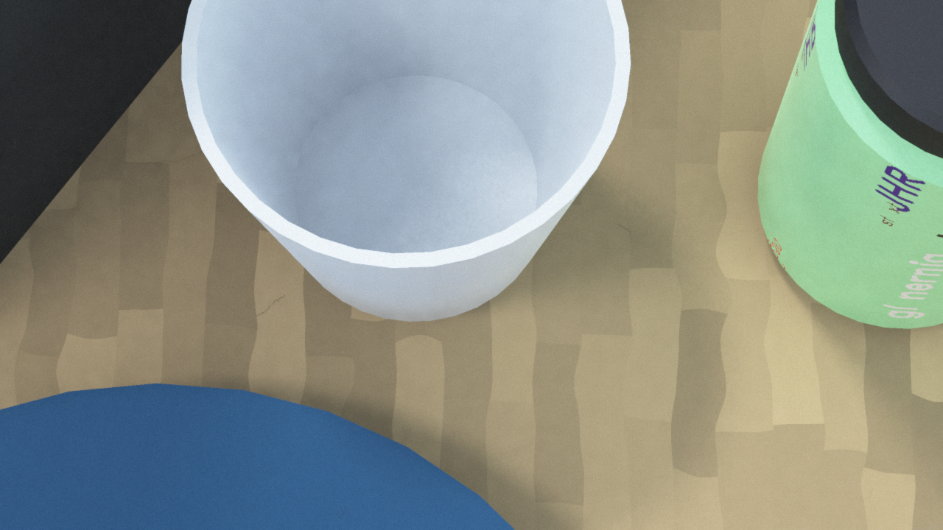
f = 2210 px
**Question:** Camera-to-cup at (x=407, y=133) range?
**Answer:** 20.8 inches

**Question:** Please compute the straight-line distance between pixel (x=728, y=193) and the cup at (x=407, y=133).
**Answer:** 3.1 inches

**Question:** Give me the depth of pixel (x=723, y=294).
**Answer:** 20.5 inches

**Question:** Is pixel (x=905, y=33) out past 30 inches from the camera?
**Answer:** no

